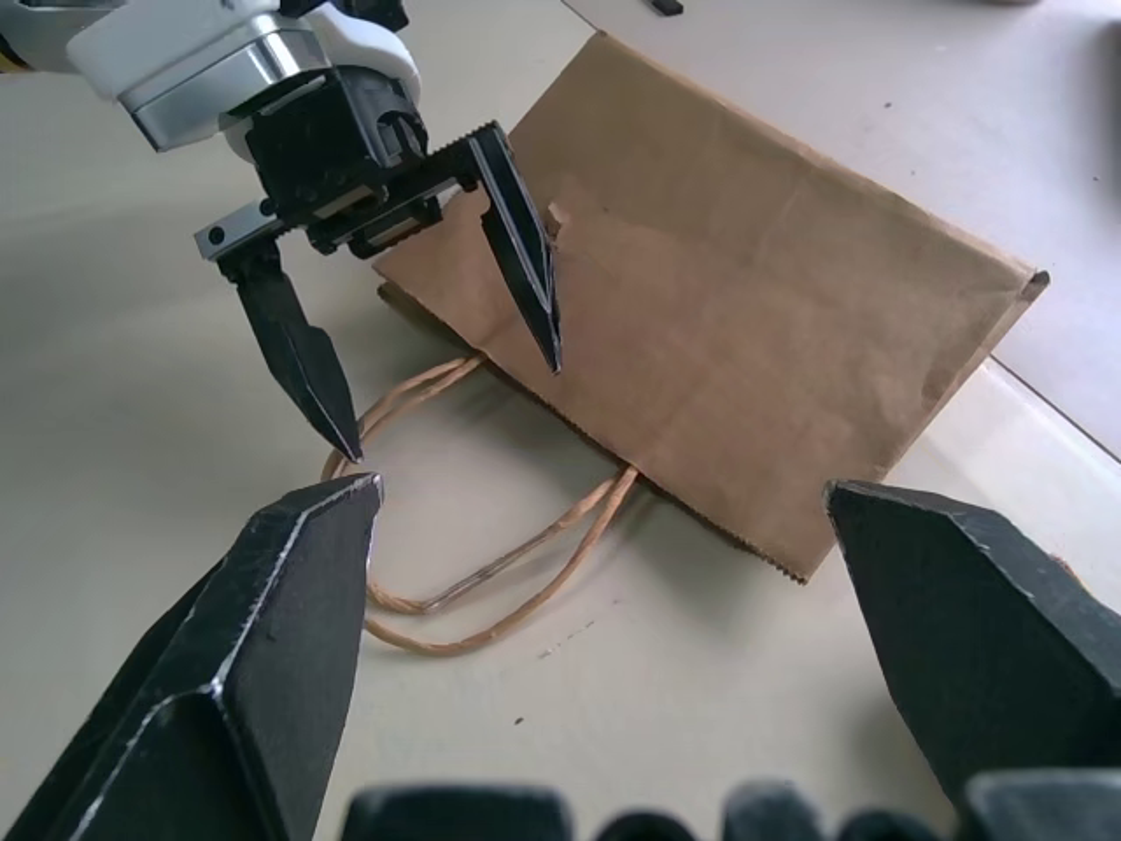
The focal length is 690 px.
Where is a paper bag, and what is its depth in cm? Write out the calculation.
Location: (773, 319)
Edge pixels: (589, 437), (807, 147)
Apparent span = sqrt((807 - 589)^2 + (437 - 147)^2) = 363 px
True span: about 13.5 cm
Depth = focal length * true span / apparent span = 690 * 13.5 / 363 = 25.7 cm
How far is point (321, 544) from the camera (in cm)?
8.0
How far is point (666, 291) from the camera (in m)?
0.254
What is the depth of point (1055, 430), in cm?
24.7
